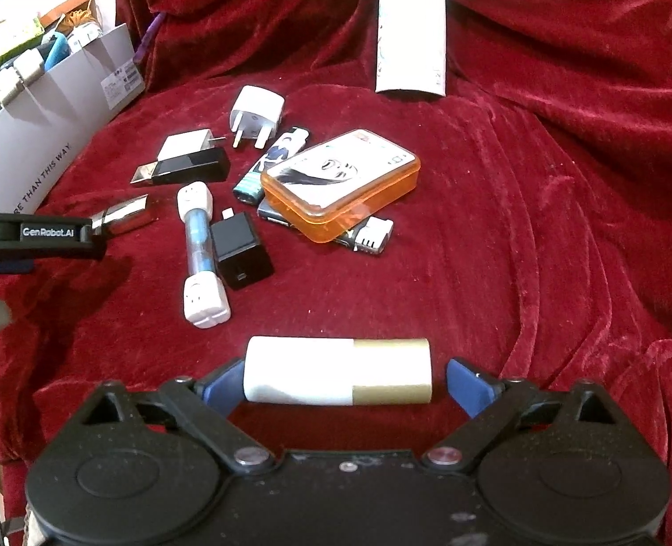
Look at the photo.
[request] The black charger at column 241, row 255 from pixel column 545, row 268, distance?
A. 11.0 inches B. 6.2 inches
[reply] B
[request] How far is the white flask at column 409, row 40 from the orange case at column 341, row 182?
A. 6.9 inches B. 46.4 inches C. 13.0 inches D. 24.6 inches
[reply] A
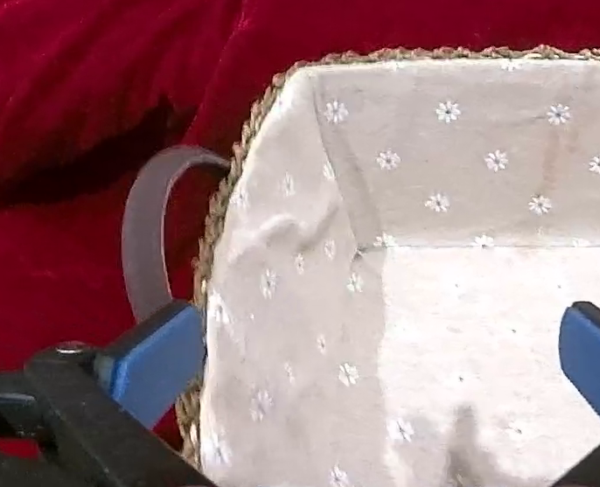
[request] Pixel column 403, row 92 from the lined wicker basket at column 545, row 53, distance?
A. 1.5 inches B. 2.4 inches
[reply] B
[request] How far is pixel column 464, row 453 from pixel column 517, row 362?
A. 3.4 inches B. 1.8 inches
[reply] B
